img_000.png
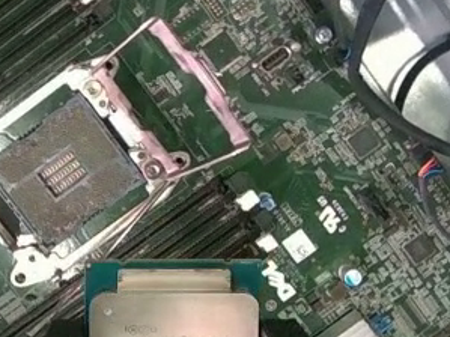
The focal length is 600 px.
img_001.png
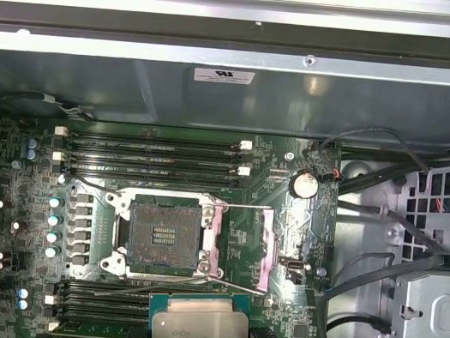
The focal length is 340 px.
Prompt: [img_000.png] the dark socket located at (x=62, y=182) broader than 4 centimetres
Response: yes

